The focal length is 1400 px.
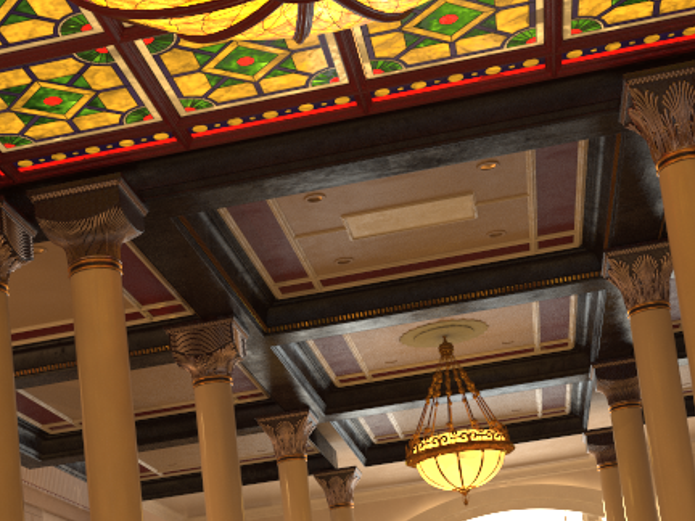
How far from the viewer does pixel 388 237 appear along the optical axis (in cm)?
1232

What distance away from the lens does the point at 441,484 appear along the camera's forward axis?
48.5 feet

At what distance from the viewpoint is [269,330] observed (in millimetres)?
13549

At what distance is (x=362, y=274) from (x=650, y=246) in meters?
2.60

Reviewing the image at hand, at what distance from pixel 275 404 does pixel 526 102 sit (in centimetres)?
812

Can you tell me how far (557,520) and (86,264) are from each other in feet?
54.2

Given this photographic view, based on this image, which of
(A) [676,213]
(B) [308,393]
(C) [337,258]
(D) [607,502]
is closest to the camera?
(A) [676,213]

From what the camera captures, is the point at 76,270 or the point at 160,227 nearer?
the point at 76,270

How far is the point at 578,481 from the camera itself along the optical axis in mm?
24724

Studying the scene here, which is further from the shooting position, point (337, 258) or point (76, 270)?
point (337, 258)

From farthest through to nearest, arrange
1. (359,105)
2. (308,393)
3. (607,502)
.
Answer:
(607,502)
(308,393)
(359,105)

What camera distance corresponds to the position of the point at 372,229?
12.1 m

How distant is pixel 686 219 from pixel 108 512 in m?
4.09

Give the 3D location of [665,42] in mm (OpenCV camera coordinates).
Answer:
(2026, -1367, 9528)

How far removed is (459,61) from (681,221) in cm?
175

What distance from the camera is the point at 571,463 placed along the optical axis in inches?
977

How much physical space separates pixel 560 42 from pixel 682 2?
758mm

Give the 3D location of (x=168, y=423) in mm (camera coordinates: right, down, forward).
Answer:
(-2201, 2020, 17291)

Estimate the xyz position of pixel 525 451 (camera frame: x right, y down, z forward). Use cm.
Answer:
(302, 318, 2334)

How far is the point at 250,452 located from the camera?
2008 cm

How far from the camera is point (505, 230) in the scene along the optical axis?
12.6 meters

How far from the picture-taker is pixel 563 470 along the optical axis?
24.8 m

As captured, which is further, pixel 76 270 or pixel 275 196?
pixel 275 196
